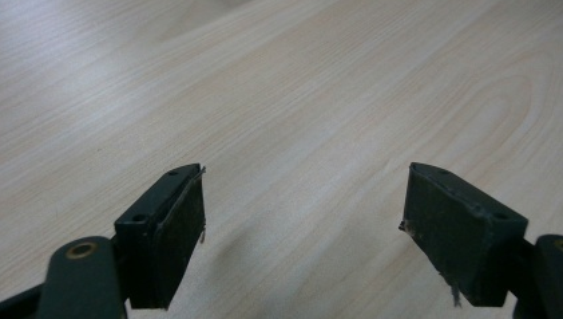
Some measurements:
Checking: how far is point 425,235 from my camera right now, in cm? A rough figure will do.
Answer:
9 cm
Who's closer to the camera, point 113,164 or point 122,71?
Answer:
Point 113,164
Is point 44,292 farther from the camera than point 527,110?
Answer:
Nope
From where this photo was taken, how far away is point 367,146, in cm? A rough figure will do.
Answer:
14 cm
